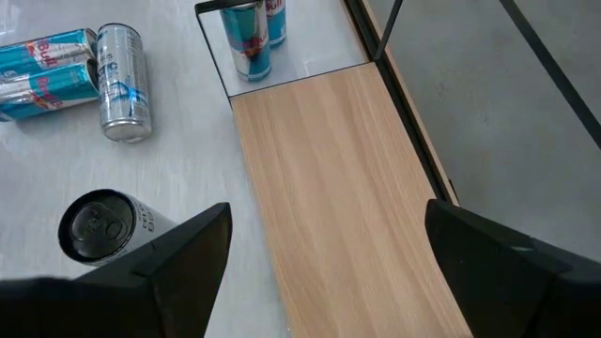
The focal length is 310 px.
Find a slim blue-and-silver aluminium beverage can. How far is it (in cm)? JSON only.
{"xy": [245, 17], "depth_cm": 33.6}
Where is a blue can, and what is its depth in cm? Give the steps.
Pixel: (49, 90)
Edge pixels: (43, 71), (51, 110)
Span in the image = sqrt((51 - 43)^2 + (110 - 71)^2) = 40 px
Physical span ≈ 4.9 cm
Depth = focal length * physical span / span in the image = 310 * 4.9 / 40 = 38.0 cm
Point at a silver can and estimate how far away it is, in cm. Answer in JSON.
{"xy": [126, 123], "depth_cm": 37.0}
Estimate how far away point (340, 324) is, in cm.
30.0
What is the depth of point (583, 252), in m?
1.18
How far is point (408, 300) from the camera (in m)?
0.31
